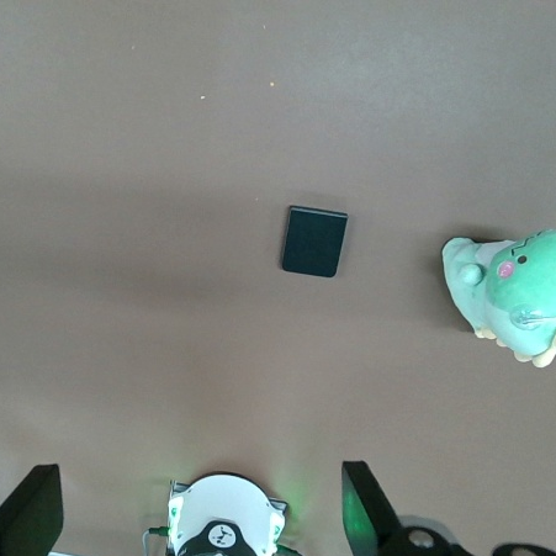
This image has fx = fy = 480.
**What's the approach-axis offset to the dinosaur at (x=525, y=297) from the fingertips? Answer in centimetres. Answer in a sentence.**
Measured along the approach axis, the fingertips are short of the dinosaur at (x=525, y=297) by 28.5 centimetres.

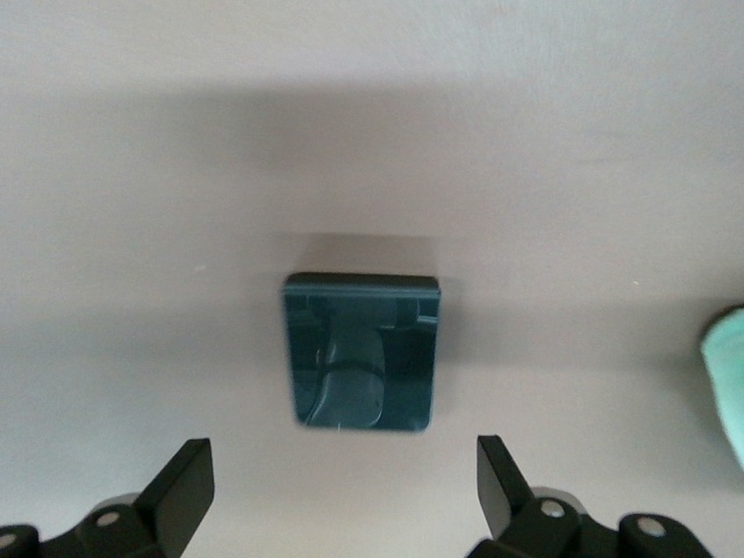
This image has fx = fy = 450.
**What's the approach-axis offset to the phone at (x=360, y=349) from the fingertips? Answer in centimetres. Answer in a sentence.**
Measured along the approach axis, the fingertips are short of the phone at (x=360, y=349) by 5.8 centimetres.

